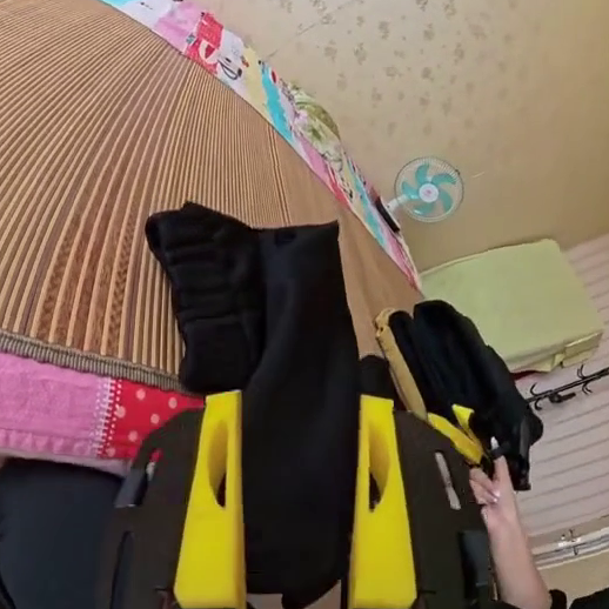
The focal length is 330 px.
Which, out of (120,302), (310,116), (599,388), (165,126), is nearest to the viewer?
(120,302)

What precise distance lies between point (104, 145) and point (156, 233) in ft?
0.53

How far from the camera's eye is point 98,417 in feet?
0.69

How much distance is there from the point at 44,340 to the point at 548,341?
8.167 feet

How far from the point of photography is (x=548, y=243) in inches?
84.41

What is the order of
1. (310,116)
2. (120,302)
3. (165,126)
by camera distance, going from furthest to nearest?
1. (310,116)
2. (165,126)
3. (120,302)

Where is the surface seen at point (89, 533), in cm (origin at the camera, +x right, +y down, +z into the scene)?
(-16.9, 16.0, 17.8)

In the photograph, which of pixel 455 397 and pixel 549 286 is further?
pixel 549 286

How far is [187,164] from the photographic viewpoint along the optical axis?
0.48 metres

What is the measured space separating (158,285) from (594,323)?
259.9 centimetres

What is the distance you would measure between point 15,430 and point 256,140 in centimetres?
77.4

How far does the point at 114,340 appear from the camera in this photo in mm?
247

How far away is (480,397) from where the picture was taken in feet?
2.40

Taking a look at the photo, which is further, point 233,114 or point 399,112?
point 399,112

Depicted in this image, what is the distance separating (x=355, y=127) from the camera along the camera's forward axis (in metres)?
1.59

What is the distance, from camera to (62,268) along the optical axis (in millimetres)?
240

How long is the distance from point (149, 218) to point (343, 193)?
101.6cm

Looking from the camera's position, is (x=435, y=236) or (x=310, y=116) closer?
(x=310, y=116)

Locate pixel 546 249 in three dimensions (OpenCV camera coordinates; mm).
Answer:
(1762, -523, 2130)

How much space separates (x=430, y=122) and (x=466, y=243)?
3.105 feet

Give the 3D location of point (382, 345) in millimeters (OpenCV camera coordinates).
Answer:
(198, 97, 824)

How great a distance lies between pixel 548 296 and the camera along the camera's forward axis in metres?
1.99

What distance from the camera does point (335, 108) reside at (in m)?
1.51
